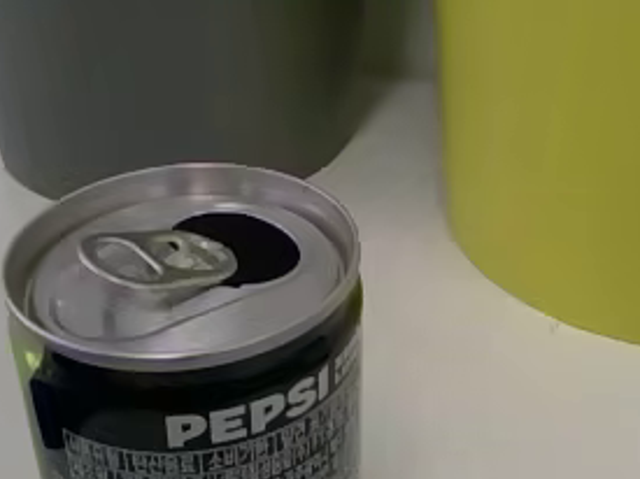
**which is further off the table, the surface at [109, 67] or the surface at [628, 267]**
surface at [109, 67]

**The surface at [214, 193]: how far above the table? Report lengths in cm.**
10.3

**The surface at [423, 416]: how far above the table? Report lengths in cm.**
0.0

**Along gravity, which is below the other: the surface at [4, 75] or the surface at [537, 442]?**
surface at [537, 442]

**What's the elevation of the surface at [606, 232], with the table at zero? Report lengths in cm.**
3.8

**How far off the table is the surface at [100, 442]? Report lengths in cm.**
8.9

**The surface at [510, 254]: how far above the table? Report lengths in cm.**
1.5

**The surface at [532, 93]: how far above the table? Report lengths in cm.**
7.5

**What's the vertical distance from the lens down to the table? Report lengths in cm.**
17.6

